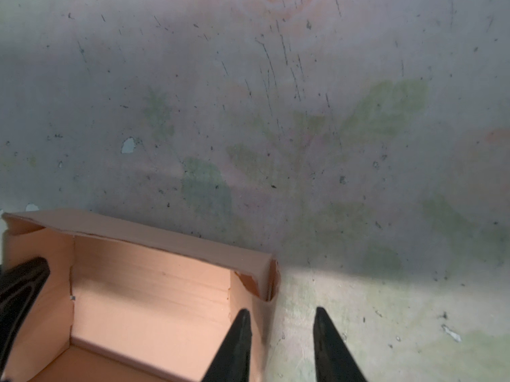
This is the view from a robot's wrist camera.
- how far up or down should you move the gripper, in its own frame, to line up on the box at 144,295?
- Down 0.043 metres
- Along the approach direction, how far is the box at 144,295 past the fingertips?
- Around 0.049 metres
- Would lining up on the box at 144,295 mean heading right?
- Nope
